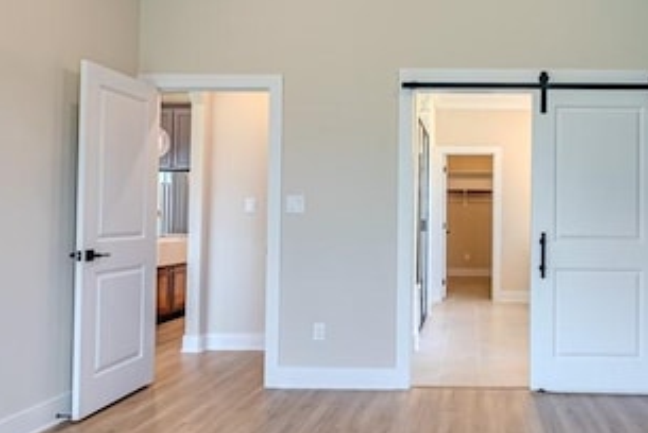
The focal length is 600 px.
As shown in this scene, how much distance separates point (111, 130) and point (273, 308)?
151cm

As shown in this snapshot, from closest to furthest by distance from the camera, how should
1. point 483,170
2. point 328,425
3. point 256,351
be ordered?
point 328,425 < point 256,351 < point 483,170

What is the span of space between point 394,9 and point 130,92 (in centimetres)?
178

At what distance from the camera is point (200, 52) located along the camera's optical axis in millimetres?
4423

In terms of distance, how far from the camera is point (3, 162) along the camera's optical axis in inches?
135

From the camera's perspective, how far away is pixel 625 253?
3746 millimetres

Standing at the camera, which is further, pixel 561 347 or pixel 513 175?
pixel 513 175

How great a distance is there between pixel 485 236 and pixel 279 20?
27.1 feet

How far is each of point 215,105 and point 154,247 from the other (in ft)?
5.04

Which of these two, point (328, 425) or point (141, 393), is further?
point (141, 393)

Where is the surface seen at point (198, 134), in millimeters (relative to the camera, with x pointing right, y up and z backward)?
(-993, 694, -5400)

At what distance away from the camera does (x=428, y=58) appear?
405 cm

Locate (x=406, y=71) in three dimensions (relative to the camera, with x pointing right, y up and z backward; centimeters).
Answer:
(58, 100, -407)

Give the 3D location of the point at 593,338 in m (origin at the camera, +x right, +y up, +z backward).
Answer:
(1.82, -0.83, -3.82)

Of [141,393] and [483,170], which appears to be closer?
[141,393]

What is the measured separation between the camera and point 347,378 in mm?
4197

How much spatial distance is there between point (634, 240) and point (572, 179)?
588mm

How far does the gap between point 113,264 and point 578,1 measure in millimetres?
3454

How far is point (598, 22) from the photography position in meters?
3.78

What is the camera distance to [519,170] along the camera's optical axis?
812 cm

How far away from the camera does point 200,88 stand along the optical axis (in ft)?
14.5

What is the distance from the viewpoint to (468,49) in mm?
3983

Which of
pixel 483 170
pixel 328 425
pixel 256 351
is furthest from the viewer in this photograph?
pixel 483 170
